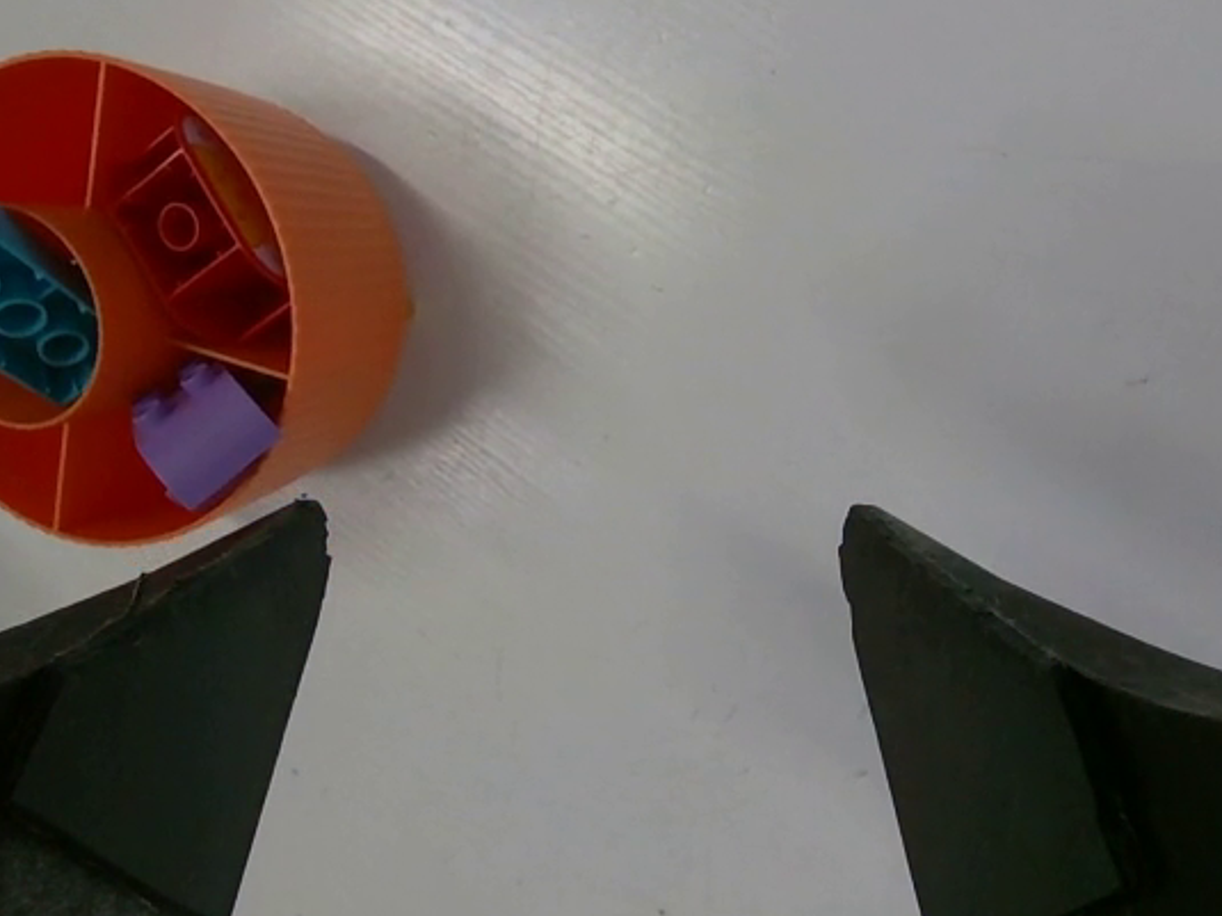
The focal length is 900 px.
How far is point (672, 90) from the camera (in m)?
0.31
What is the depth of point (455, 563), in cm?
35.2
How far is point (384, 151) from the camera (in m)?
0.34
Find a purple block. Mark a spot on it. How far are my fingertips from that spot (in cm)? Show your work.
Where the fingertips would meet: pixel (579, 523), depth ~ 14.9 cm
Purple block: pixel (206, 432), depth ~ 24.5 cm
Ahead = object depth - fingertip depth = 24.5 - 14.9 = 9.6 cm
Right of the fingertips ~ -10.5 cm
Down from the fingertips ~ -1.3 cm
Straight-line distance = sqrt(ahead**2 + right**2 + down**2) = sqrt(9.6**2 + (-10.5)**2 + (-1.3)**2) = 14.3 cm
